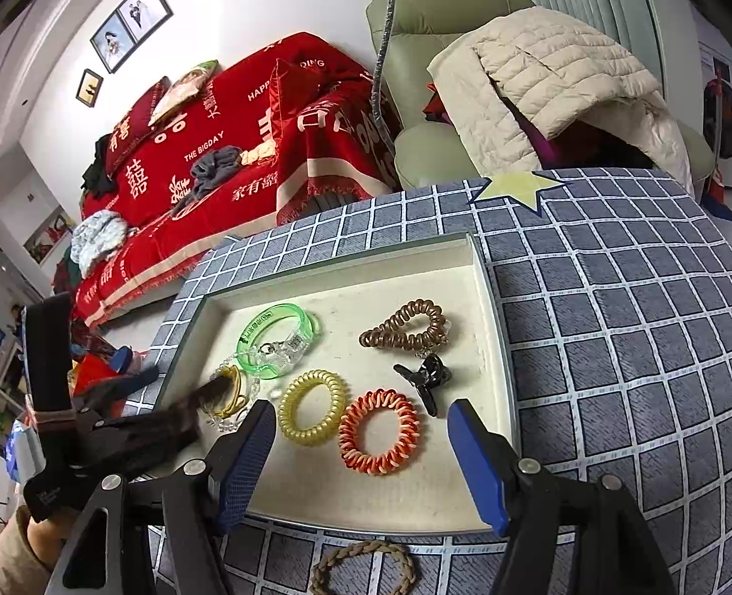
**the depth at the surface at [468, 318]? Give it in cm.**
22.4 cm

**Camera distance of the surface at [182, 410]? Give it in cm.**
14.8 cm

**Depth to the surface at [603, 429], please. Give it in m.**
0.133 m

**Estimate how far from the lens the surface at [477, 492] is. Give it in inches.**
3.0 in

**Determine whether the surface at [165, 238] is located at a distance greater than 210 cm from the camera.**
no

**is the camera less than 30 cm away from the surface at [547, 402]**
yes

